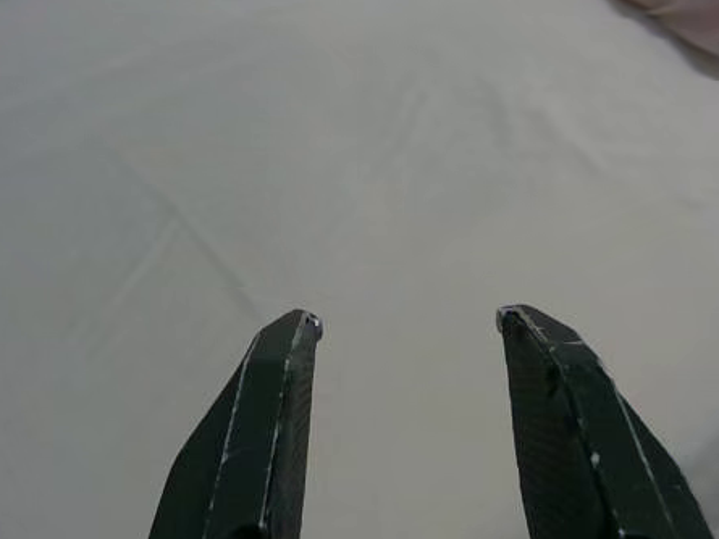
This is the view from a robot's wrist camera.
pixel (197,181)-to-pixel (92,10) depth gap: 223 millimeters.
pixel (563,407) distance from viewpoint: 81 millimeters.
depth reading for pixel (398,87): 584 millimeters.
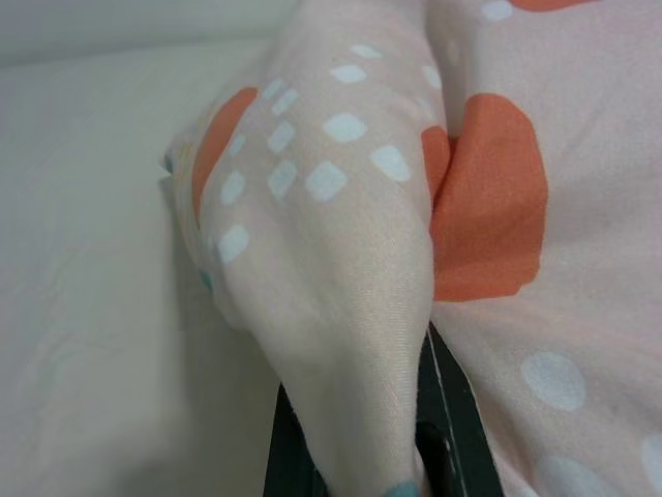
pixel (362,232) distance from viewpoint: 69 millimeters.
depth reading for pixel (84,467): 318 millimeters.
